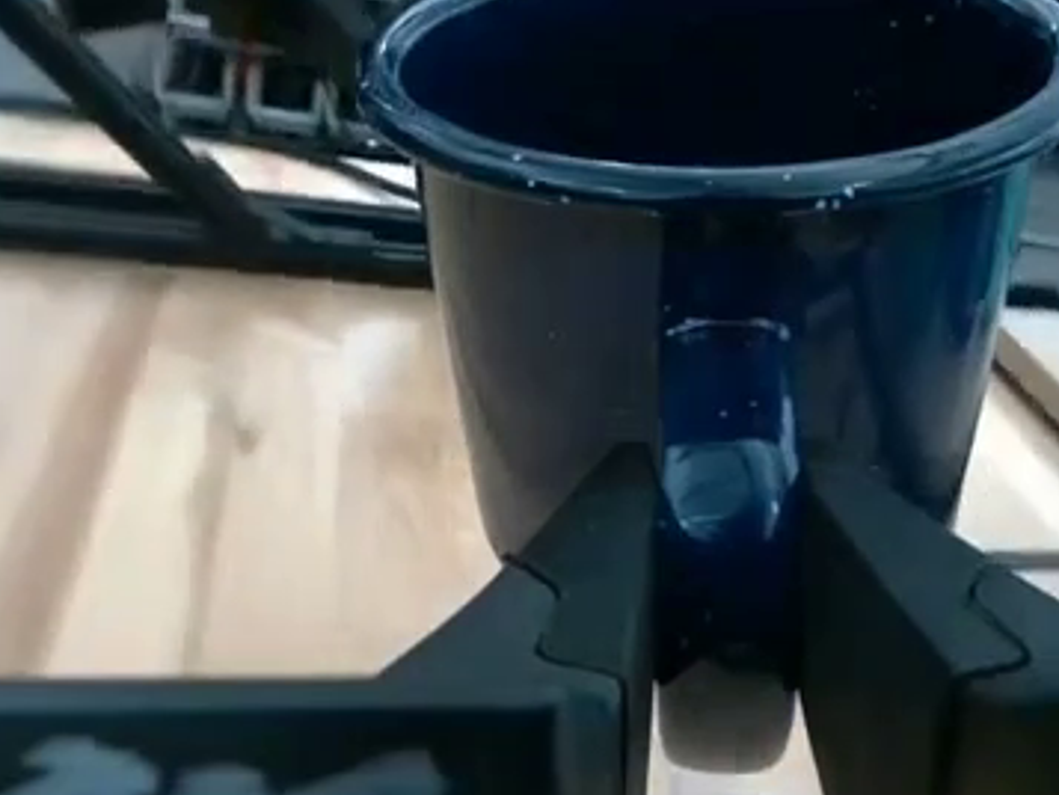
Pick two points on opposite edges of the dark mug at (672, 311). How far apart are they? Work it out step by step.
Physical size ≈ 7.4 cm
Endpoints: (430, 229), (978, 415)
Apparent size = √((978 - 430)² + (415 - 229)²) = 579 px
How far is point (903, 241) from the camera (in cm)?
10.2
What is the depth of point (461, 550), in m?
0.407
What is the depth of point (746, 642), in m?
0.093
